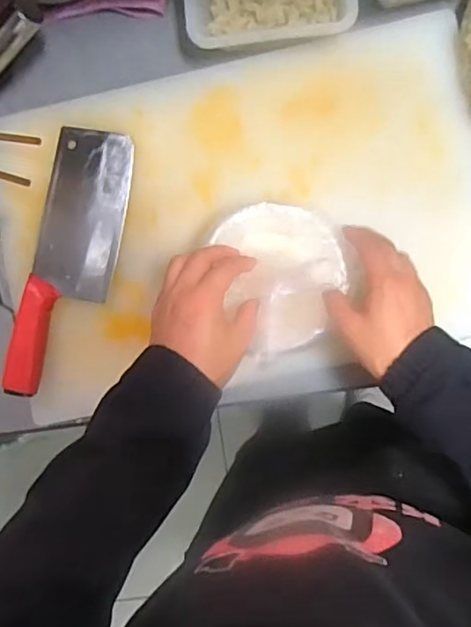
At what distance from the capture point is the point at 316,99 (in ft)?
1.932

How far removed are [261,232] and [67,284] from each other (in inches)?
9.02

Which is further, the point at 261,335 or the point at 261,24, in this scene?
the point at 261,24

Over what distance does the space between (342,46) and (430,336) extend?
326 millimetres

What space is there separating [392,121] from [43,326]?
1.440ft

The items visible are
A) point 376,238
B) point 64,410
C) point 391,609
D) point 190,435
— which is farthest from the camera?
point 64,410

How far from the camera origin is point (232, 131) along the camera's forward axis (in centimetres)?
61.5

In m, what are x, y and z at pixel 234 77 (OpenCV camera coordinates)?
(0.000, -0.261, 0.604)

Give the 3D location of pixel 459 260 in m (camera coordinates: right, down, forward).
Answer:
(0.248, -0.059, 0.590)

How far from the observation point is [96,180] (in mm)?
628

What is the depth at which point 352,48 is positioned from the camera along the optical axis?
56.3 cm

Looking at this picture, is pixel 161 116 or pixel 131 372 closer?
pixel 131 372

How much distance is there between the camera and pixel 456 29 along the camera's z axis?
0.545 metres

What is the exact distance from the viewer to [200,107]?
2.016 ft

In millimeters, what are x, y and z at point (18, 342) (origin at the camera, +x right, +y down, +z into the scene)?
(-233, 30, 629)

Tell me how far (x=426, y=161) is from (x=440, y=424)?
29.5cm

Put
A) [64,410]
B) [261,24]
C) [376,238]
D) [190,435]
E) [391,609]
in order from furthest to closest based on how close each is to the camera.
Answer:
[64,410] → [261,24] → [376,238] → [190,435] → [391,609]

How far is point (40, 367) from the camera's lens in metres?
0.640

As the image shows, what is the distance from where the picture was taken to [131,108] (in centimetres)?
62.1

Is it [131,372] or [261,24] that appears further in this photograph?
[261,24]

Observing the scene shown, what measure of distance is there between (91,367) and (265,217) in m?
0.262

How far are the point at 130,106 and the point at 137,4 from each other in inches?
4.41

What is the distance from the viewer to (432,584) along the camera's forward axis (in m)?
0.265
